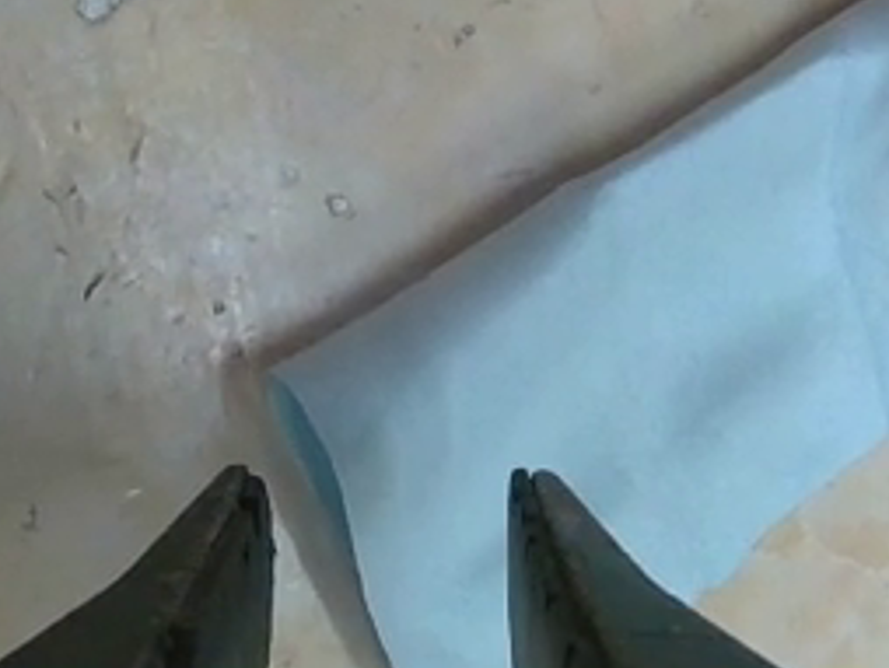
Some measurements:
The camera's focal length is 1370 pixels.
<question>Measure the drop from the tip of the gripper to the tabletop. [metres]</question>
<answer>I'd estimate 0.024 meters.</answer>
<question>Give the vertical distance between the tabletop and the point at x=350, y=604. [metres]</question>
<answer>Its height is 0.000 meters.</answer>
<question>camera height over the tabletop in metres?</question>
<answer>It's 0.149 meters up.</answer>
